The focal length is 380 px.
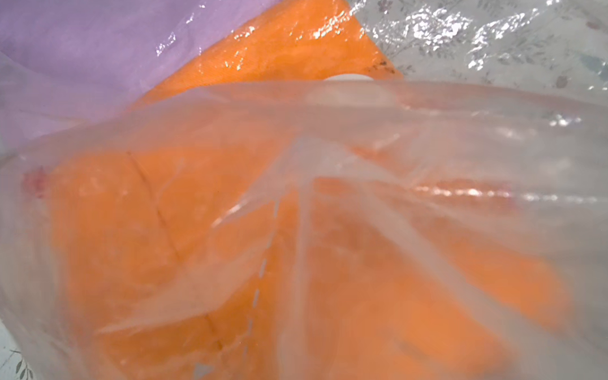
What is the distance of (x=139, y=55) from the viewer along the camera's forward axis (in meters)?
0.241

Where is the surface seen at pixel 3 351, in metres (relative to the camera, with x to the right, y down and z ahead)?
(-0.251, 0.126, 0.287)

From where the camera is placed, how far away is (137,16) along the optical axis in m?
0.248

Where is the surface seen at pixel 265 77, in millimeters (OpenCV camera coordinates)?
(-24, -61, 224)

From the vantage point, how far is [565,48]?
29.0 cm

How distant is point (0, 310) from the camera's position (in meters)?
0.264

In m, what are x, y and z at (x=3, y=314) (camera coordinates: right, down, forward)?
(-0.230, 0.089, 0.264)

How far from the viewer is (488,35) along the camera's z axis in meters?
0.305

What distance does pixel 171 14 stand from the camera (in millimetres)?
246

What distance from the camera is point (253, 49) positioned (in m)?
0.227

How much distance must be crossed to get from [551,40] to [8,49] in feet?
1.289

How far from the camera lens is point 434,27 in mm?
318

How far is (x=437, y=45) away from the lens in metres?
0.311
